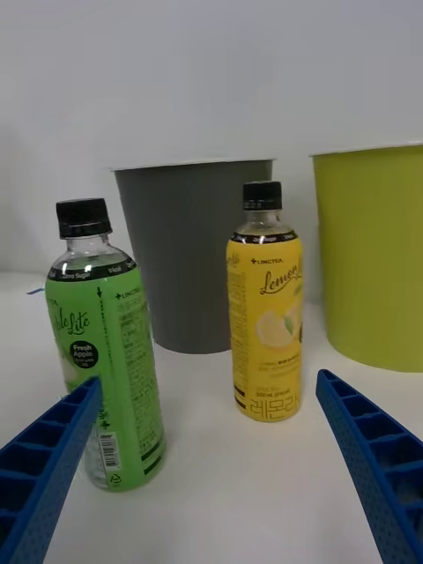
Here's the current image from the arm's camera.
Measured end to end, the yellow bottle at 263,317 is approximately 8.0 inches.
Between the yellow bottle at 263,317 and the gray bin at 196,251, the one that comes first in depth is the yellow bottle.
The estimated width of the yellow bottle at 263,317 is 2.4 inches.
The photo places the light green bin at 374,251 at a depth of 13.2 inches.
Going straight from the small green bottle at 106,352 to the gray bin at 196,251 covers 7.5 inches.
